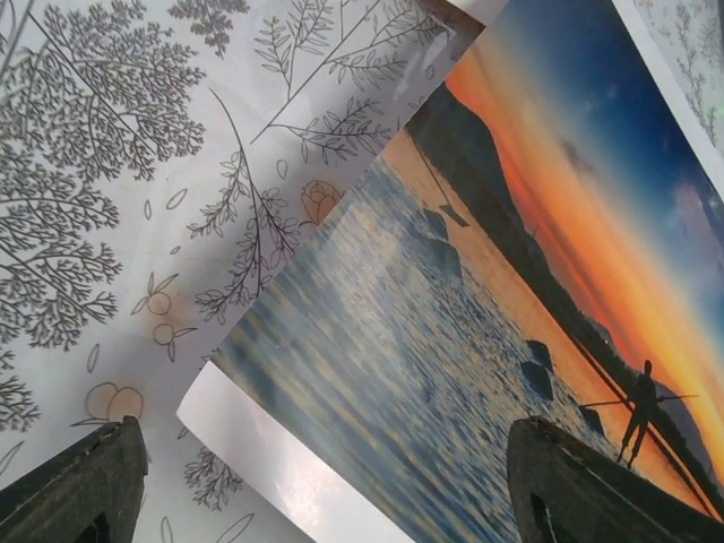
How far the fingers are from the sheet at (537,276), in centimetres? Tell me briefly.
Answer:
About 12.5 centimetres from the sheet at (537,276).
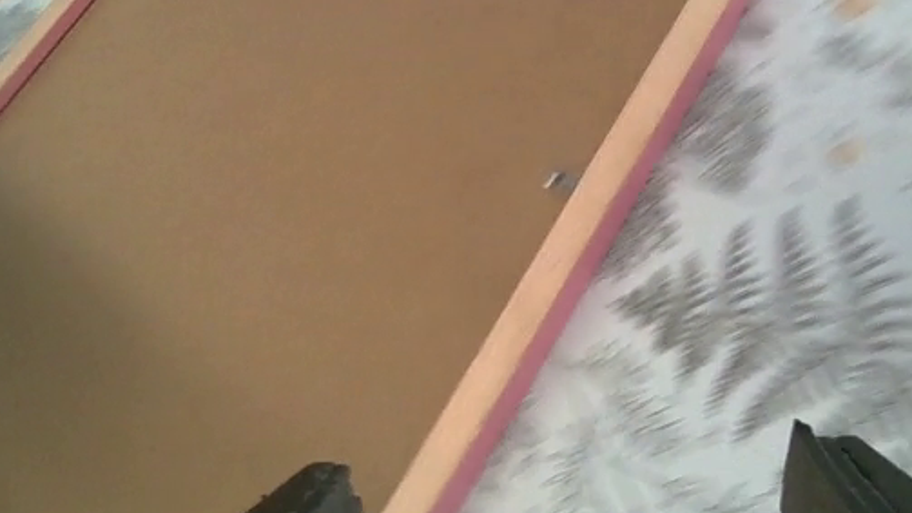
How far the fingers are from the brown backing board at (196,283), in centimetres? Tell me briefly.
Answer:
About 27.8 centimetres from the brown backing board at (196,283).
